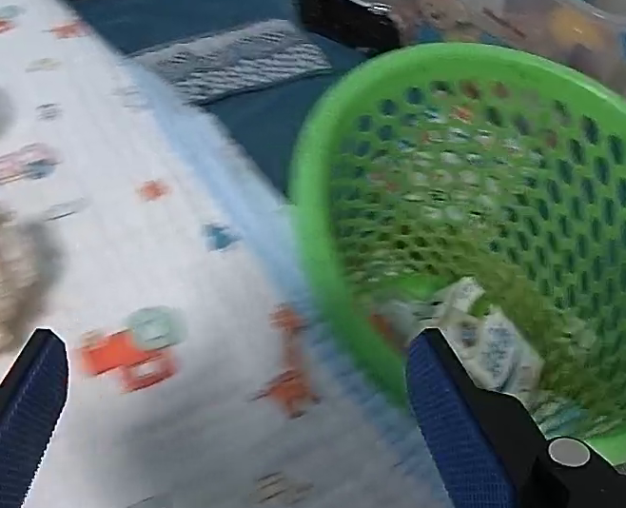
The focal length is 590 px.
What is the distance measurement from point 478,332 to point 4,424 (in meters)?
0.39

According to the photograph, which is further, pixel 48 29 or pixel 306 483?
pixel 48 29

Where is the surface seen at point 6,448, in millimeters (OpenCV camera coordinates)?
(-46, 32, 79)

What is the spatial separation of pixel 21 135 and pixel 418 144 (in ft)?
0.84

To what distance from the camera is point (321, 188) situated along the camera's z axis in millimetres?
274

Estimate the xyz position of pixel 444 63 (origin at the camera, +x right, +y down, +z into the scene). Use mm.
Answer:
(86, -119, 354)

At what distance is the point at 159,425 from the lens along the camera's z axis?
0.21 m

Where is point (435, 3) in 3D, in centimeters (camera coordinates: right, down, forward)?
(17.3, -33.1, 72.9)

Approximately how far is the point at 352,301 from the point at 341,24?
2.258 feet

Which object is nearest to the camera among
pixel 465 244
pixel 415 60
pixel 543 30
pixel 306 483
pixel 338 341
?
pixel 306 483

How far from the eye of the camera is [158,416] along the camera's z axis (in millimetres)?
211

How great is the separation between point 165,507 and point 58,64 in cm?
27.2

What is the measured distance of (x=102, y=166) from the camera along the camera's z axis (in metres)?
0.28

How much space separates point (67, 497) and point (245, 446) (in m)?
0.07

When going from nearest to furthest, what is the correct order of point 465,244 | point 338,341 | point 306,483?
point 306,483, point 338,341, point 465,244

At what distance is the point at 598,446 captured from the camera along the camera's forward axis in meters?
0.22

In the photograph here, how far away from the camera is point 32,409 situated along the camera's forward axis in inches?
3.63

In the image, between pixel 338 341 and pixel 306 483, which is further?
pixel 338 341

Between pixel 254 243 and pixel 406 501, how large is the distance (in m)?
0.13

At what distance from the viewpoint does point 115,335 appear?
8.99 inches

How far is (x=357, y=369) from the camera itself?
231 millimetres

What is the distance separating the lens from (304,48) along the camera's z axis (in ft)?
2.72

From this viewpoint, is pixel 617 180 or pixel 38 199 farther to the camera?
pixel 617 180
